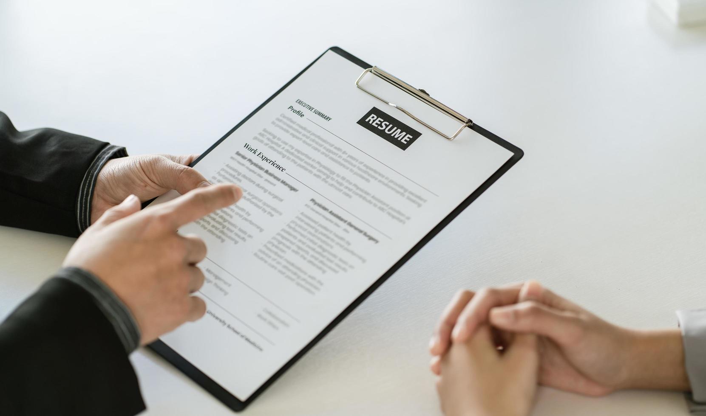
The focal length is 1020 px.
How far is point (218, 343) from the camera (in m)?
0.776
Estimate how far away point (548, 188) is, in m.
0.904
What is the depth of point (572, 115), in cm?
96.6
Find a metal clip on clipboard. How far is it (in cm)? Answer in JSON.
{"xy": [417, 96], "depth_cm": 89.2}
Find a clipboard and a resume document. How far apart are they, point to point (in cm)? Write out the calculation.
Clipboard: pixel (408, 255), depth ≈ 79.5 cm
Resume document: pixel (318, 217), depth ≈ 82.0 cm
Gap in the image plane ≈ 7.7 cm
Depth gap = 82.0 − 79.5 = 2.5 cm
Total distance = √(gap in the image plane² + depth gap²) = √(7.7² + 2.5²) = 8.1 cm
